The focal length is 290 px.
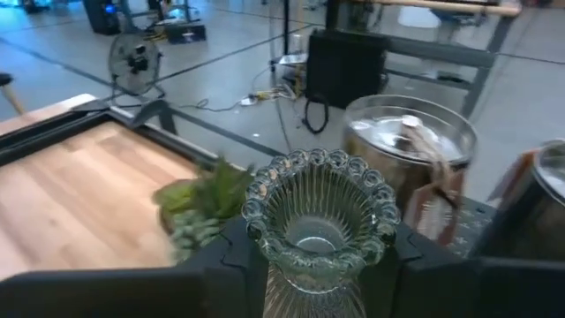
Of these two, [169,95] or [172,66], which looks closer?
[169,95]

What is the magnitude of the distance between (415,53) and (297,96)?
103.2 centimetres

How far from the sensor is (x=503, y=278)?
38 mm

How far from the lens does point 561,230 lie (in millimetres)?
118

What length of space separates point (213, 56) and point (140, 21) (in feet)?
4.826

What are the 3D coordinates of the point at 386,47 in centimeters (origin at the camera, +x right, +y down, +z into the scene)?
(76.6, -81.9, 205.6)

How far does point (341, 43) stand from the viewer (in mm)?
2091

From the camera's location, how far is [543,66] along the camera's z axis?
3.358 m

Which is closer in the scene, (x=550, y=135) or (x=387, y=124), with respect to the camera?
(x=387, y=124)

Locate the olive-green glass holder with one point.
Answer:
(317,231)

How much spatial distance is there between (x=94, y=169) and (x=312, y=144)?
66.58 inches

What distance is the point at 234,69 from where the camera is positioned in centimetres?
319.5

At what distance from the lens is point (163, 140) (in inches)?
21.16

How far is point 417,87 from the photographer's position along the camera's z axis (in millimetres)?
2672

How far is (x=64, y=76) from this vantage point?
9.748 feet

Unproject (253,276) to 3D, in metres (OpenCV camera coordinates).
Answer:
(-0.006, 0.026, 0.064)

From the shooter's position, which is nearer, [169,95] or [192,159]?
[192,159]

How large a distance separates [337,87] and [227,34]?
259.2 cm
